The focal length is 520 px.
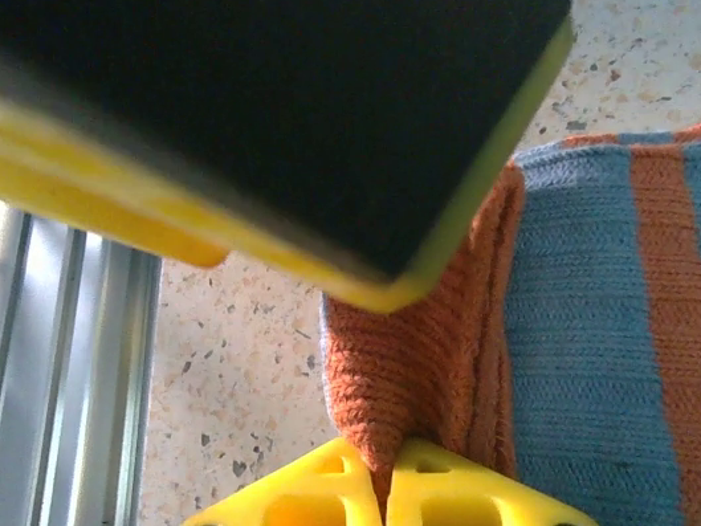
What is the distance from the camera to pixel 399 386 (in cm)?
8.3

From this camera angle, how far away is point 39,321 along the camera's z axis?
0.573ft

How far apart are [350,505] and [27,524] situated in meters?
0.132

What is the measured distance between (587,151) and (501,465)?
0.195ft

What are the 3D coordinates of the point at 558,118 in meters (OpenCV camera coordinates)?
(0.045, -0.031, 0.111)

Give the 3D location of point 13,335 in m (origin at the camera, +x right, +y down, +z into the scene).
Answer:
(-0.113, 0.025, 0.179)

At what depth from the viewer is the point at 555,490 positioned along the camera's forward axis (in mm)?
83

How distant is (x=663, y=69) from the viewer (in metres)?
0.103

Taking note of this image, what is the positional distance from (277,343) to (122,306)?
0.062 metres

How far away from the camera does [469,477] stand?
0.074 m

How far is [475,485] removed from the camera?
0.071m

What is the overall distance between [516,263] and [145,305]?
0.111 m

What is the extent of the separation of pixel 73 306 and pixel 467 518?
14.6cm

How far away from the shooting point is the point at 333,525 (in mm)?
71

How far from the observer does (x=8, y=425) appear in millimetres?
168

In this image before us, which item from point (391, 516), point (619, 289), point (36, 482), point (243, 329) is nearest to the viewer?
point (391, 516)

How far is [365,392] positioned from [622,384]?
1.66 inches

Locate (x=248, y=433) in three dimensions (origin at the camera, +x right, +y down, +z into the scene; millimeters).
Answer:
(-24, 41, 125)

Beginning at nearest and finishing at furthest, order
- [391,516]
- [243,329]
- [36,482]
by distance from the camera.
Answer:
[391,516] → [243,329] → [36,482]

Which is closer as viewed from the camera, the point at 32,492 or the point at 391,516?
the point at 391,516

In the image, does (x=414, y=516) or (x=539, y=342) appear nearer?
(x=414, y=516)

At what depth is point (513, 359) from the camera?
9.2 centimetres

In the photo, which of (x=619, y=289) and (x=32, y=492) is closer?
(x=619, y=289)
